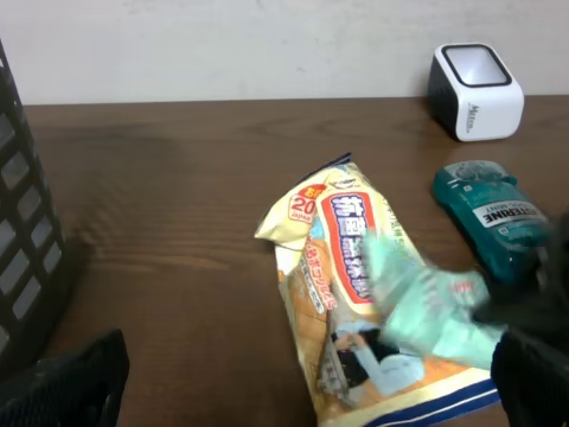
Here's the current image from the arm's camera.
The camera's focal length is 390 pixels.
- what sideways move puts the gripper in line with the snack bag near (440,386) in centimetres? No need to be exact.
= right 7
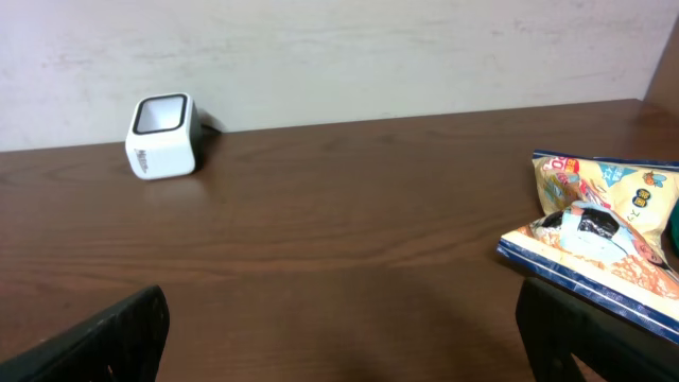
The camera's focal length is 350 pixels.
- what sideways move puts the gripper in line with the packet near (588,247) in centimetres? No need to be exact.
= right 19
